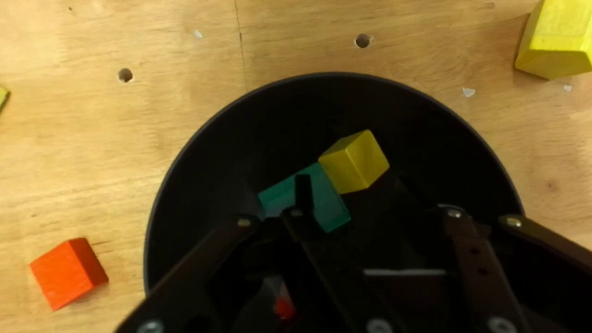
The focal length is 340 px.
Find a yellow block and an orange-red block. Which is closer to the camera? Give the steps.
Yellow block: at (354, 162), depth ≈ 16.6 cm
Orange-red block: at (64, 275), depth ≈ 20.2 cm
Comparison: 16.6 < 20.2
Answer: yellow block
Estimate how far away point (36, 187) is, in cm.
22.3
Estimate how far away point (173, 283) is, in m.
0.088
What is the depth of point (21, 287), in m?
0.219
